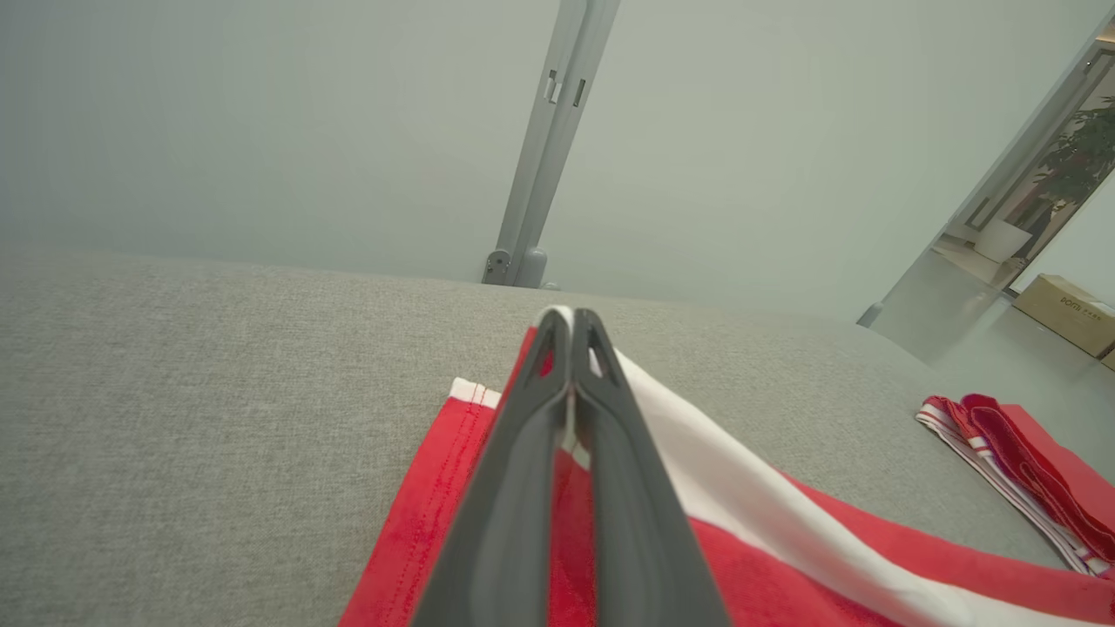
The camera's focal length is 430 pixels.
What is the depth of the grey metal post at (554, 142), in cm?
63.1
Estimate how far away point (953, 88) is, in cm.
74.8
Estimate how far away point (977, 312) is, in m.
2.76
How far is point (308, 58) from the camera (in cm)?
44.7
